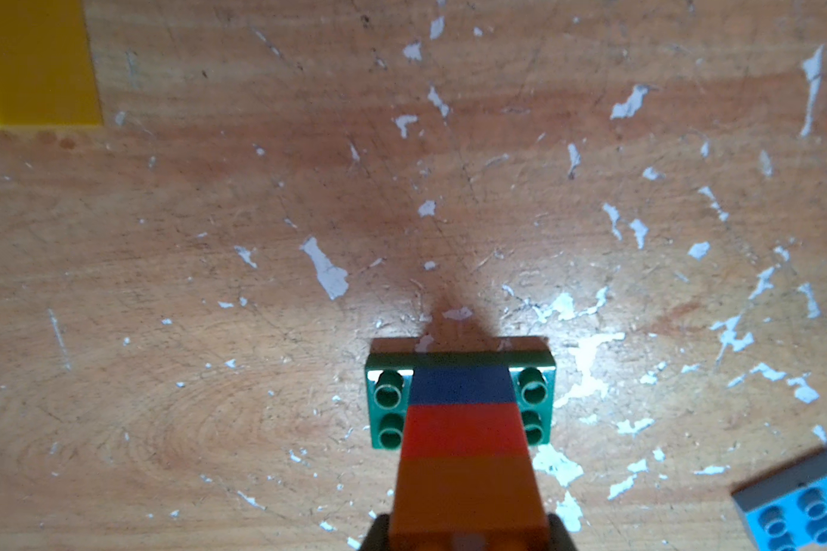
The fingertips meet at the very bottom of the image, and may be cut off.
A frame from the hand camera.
- the green plate at 387,393 sideways correction: left 26 mm
- hand-cam up/down offset from the tool axis to the brown brick at 466,497: up 16 mm
- the brown brick at 466,497 camera distance: 85 mm
- the green plate at 387,393 forward separation from the fingertips along the tool axis: 48 mm
